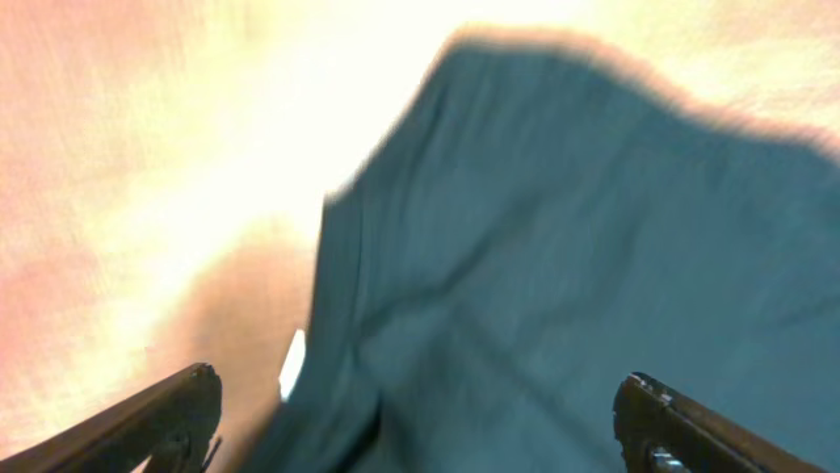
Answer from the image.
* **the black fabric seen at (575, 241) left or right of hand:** right
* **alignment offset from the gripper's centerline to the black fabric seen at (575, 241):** right by 8.7 centimeters, then down by 3.5 centimeters
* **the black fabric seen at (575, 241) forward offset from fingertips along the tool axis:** 14.5 centimeters
